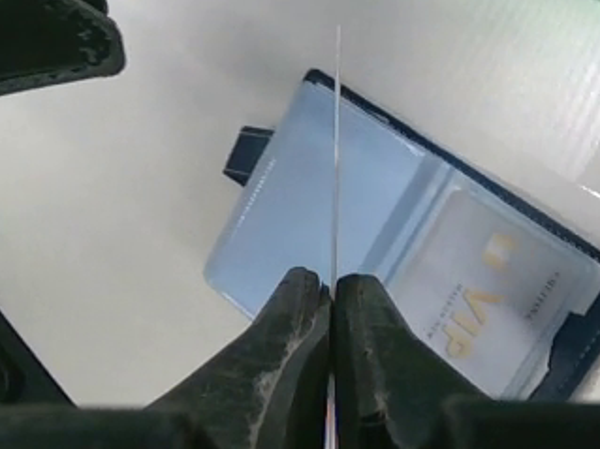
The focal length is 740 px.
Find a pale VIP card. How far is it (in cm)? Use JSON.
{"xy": [489, 284], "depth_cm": 24.9}
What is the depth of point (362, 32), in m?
0.295
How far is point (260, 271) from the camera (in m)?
0.295
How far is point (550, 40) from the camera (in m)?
0.255
